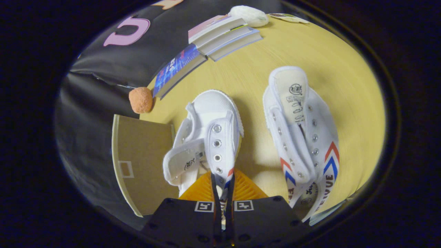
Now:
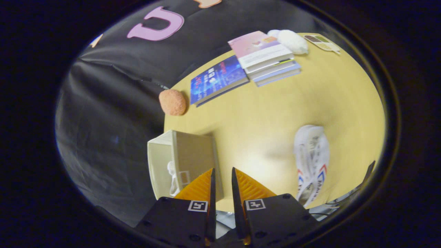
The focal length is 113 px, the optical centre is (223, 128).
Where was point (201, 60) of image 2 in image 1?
[170, 57]
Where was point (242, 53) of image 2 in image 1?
[194, 34]
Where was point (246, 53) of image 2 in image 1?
[197, 32]
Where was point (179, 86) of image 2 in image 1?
[150, 85]
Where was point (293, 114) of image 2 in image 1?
[259, 78]
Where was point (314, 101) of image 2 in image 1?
[284, 59]
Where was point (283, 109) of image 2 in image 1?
[244, 75]
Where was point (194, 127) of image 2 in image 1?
[158, 120]
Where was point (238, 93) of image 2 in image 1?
[195, 74]
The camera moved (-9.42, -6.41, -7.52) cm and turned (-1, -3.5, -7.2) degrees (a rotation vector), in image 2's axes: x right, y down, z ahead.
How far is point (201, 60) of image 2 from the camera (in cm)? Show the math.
Same point in image 1: (170, 57)
Lens distortion: too large to triangulate
Estimated depth ≈ 61.1 cm
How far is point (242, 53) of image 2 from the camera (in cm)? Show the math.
Same point in image 1: (194, 34)
Lens distortion: too large to triangulate
Estimated depth ≈ 28.3 cm
